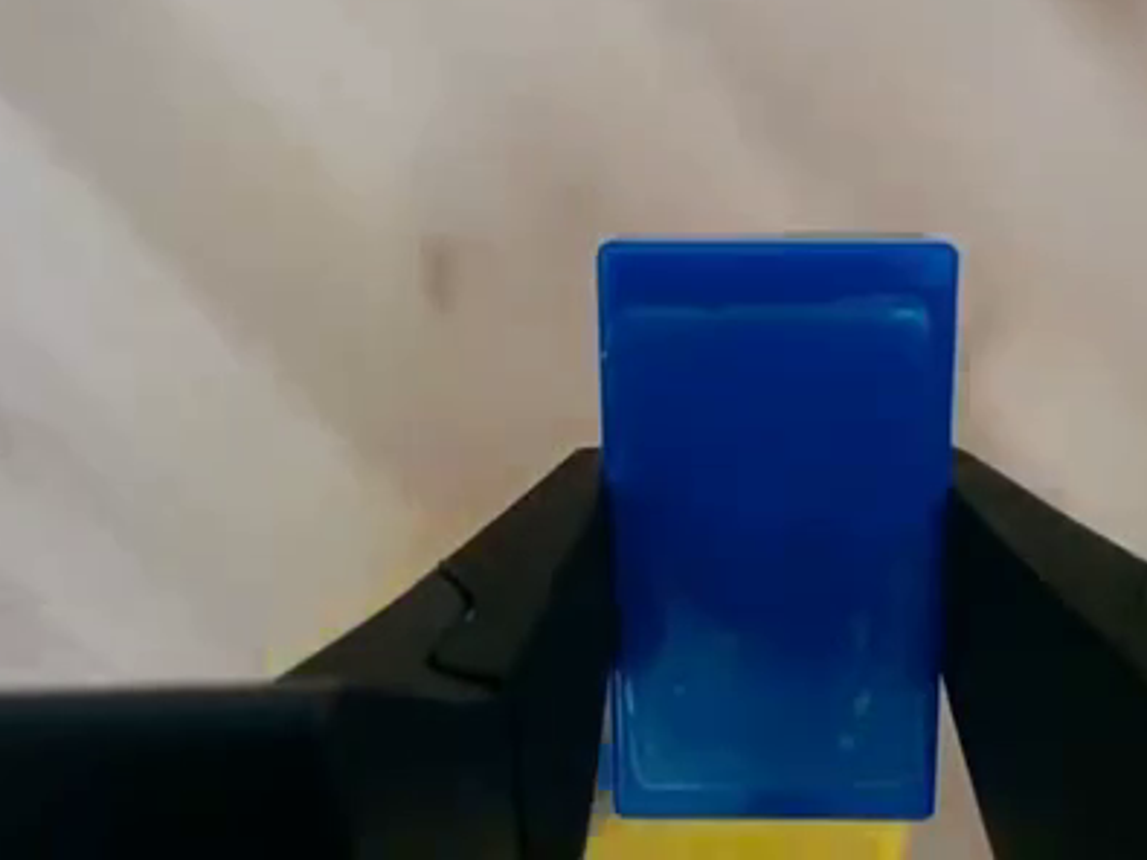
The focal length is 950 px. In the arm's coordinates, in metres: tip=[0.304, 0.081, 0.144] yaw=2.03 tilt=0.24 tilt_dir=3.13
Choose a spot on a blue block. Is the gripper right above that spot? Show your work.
Blue block: at (776, 512)
Spot straight below the gripper: (777, 489)
Error right in the image ≈ -0.004 m
Error up in the image ≈ 0.004 m
Image right, in the arm's axes = (cos(yaw), sin(yaw)) = (cos(2.03), sin(2.03)) = (-0.443, 0.896)
Image up, in the arm's axes = (-sin(yaw), cos(yaw)) = (-0.896, -0.443)
Move = error right × image right + error up × image up = -0.004 × (-0.443, 0.896) + 0.004 × (-0.896, -0.443) = (-0.002, -0.005) m
Target = tip + move = (0.304, 0.081) + (-0.002, -0.005) = (0.302, 0.076) m
Distance to move = √((-0.002)² + (-0.005)²) = 0.005 m
Lined up (within 0.02 m)? 0.005 < 0.02, so yes
